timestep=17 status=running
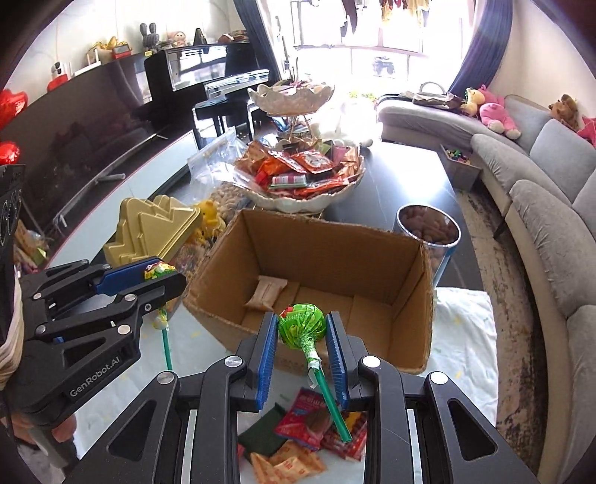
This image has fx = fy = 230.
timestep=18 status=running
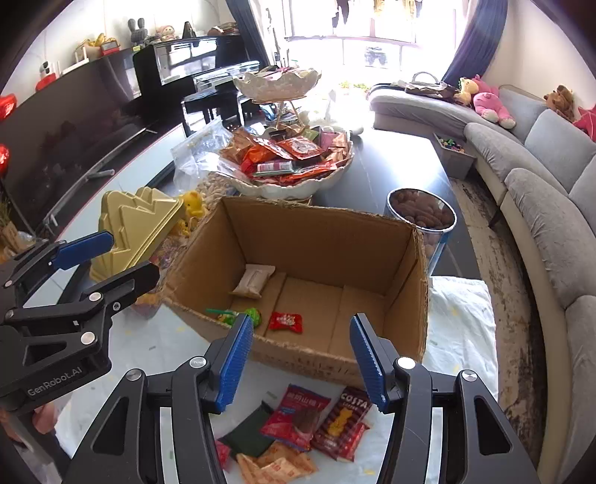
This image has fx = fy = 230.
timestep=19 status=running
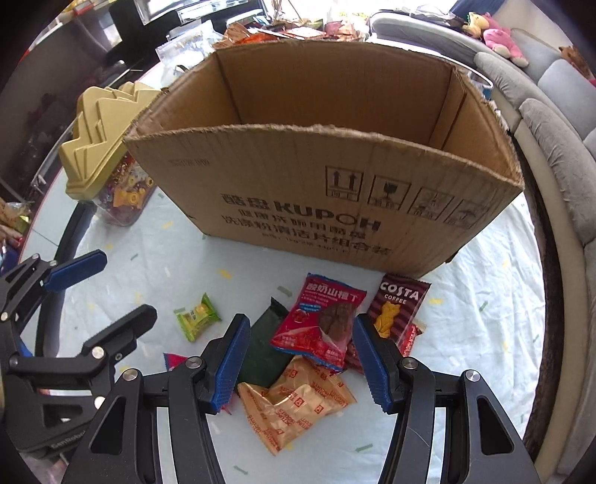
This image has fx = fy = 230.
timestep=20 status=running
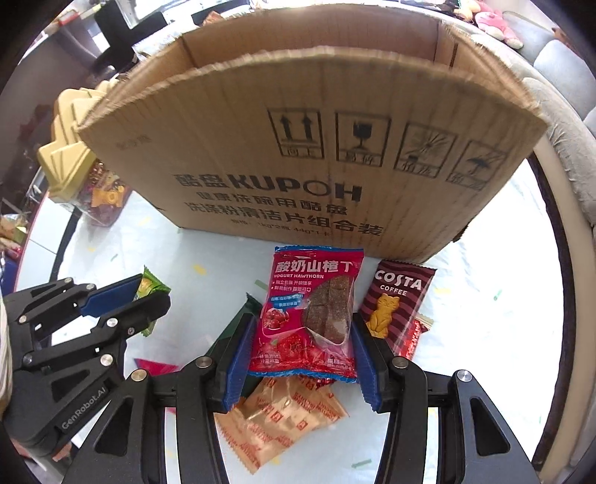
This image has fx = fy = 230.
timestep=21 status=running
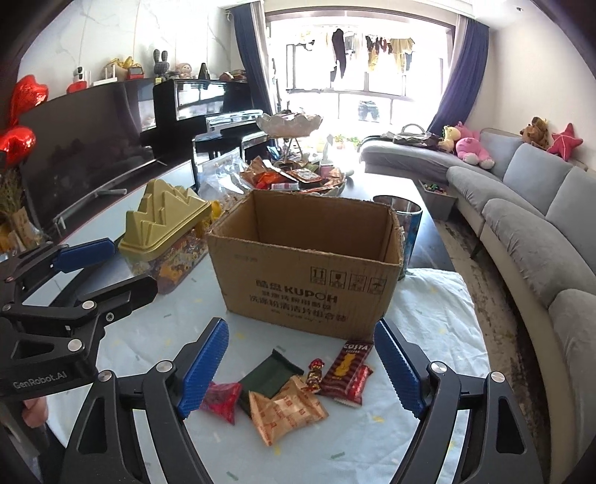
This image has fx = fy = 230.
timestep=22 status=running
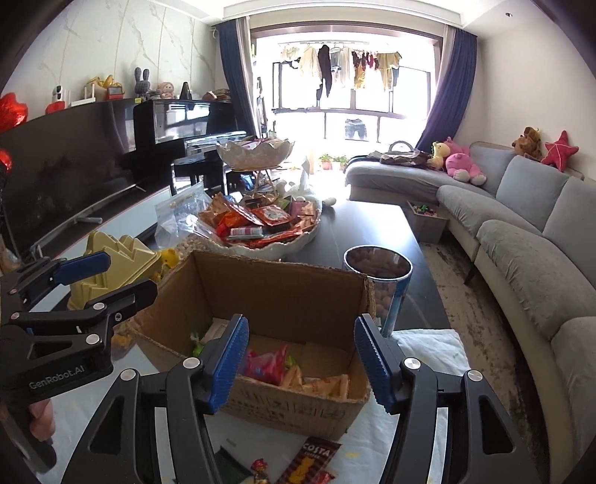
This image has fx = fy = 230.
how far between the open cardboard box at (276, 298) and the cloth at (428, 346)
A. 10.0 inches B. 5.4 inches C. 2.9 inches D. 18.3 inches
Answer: A.
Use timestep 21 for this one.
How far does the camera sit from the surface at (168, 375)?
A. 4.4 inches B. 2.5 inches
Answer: B.
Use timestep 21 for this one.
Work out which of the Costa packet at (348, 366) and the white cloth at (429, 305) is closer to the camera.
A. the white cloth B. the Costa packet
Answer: B.
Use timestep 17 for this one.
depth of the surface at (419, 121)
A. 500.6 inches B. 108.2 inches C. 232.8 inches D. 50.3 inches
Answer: D.
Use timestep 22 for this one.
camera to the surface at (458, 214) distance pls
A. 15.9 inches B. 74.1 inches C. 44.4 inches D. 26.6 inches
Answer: C.
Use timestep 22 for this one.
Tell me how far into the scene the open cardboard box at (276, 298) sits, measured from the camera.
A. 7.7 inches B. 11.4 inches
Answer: B.
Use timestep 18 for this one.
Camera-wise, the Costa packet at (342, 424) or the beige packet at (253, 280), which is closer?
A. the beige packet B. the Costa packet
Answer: B.
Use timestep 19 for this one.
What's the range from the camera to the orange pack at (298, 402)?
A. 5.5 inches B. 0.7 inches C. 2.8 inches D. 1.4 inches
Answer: A.
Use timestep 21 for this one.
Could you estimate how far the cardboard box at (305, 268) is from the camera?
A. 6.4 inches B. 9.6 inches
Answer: B.
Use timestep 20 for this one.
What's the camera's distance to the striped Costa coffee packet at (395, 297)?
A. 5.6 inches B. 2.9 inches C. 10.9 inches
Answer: A.
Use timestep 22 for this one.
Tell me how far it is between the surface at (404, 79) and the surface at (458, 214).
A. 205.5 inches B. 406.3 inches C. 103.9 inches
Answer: C.
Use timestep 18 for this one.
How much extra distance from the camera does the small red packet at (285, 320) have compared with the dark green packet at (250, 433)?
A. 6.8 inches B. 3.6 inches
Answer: B.
